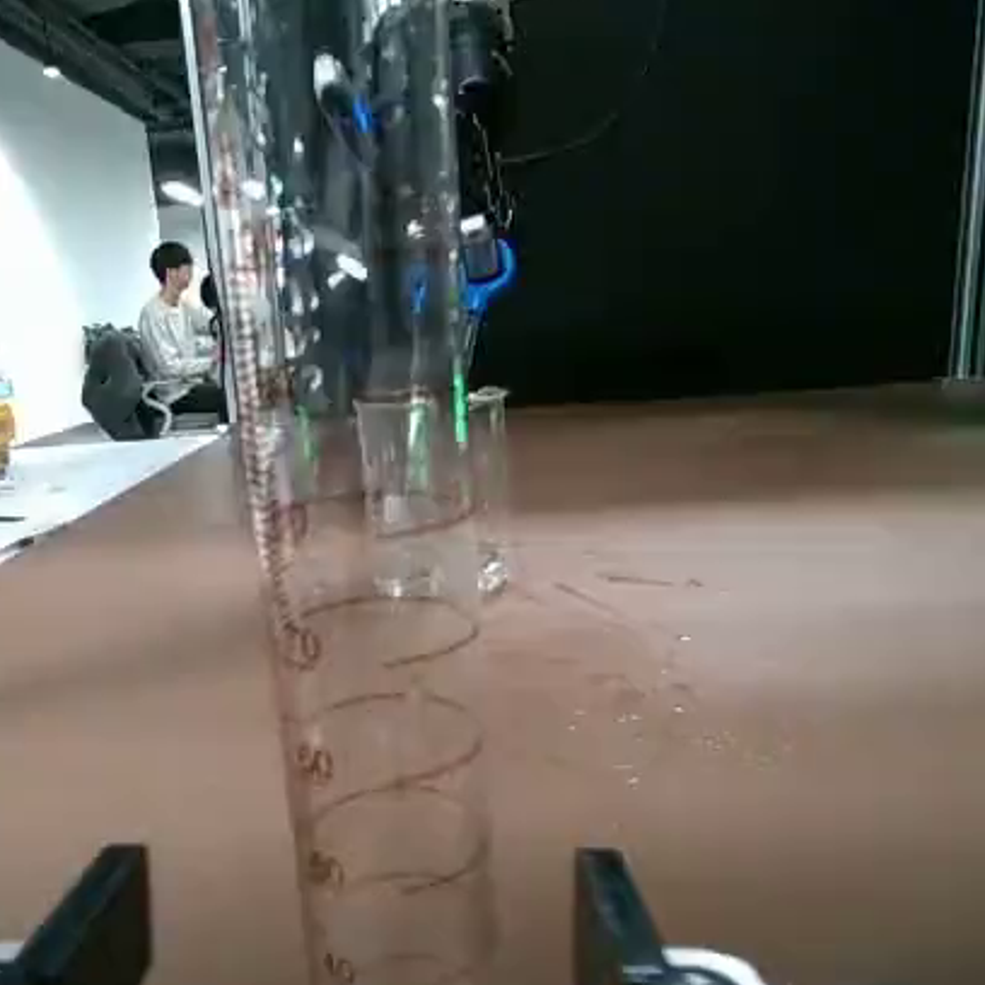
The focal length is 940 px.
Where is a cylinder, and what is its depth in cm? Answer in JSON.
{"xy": [322, 73], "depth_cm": 10.4}
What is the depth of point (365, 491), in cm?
12.1
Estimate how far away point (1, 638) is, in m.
0.574
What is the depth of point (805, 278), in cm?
140.3
